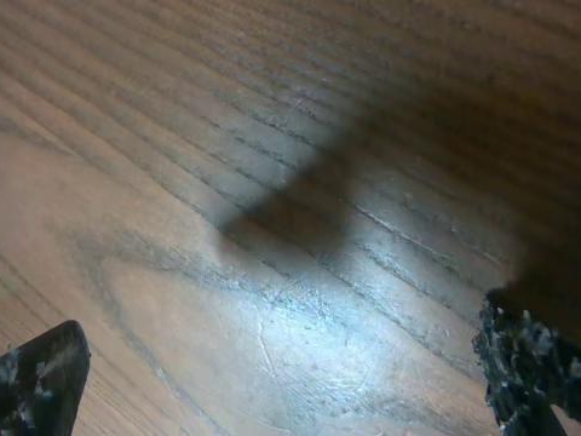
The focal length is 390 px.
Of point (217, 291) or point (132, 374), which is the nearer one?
point (217, 291)

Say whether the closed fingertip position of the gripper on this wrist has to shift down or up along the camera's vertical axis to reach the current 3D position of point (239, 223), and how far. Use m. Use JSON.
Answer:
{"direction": "up", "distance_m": 0.033}

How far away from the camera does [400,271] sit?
102 mm

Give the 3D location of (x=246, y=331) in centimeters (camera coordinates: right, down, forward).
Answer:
(-1.4, 3.7, 12.8)

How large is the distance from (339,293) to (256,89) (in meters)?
0.06

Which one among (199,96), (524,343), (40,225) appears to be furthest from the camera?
(40,225)

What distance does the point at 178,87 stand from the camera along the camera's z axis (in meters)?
0.11

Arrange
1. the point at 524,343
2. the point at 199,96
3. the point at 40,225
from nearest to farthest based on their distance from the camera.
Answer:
the point at 524,343 → the point at 199,96 → the point at 40,225

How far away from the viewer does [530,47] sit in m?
0.08

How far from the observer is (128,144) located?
0.411ft

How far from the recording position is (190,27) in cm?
10.5

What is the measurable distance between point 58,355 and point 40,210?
94 millimetres

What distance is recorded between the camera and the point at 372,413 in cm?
11.7

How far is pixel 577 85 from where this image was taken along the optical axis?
0.08 m

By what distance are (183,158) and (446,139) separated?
0.241 ft

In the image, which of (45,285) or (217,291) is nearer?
(217,291)

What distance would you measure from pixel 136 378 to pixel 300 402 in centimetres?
7.4

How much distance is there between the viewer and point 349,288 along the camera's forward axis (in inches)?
4.29

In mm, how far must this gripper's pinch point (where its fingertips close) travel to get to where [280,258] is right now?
30

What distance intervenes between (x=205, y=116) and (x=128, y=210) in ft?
0.15

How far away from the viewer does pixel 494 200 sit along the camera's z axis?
0.292ft

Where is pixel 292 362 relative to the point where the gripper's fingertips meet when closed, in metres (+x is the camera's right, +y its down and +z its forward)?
(0.005, 0.011, 0.029)

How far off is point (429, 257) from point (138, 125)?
9.4 centimetres

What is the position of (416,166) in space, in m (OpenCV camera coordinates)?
(0.030, -0.012, 0.093)

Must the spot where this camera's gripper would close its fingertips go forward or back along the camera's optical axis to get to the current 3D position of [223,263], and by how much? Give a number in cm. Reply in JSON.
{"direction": "forward", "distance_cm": 2.9}

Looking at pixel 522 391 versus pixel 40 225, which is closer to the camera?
pixel 522 391

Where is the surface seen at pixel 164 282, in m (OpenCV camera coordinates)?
(-0.045, 0.023, 0.137)
